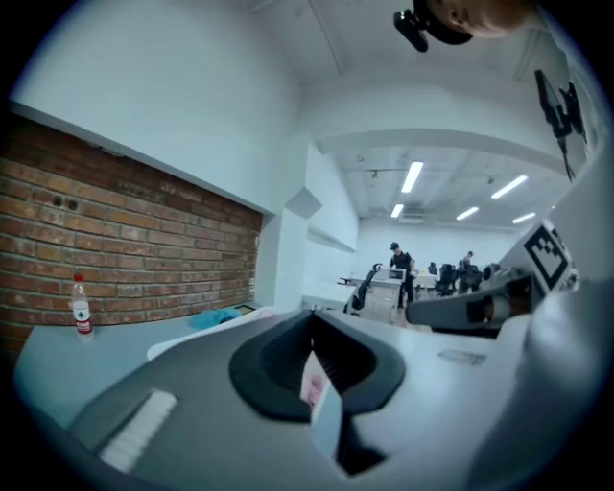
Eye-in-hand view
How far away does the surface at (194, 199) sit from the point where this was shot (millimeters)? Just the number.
615
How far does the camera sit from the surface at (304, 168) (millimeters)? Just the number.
994
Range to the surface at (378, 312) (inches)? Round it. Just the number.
113
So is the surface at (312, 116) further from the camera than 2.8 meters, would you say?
nope
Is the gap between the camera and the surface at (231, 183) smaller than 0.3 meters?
nope
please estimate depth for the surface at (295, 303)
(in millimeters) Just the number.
1214
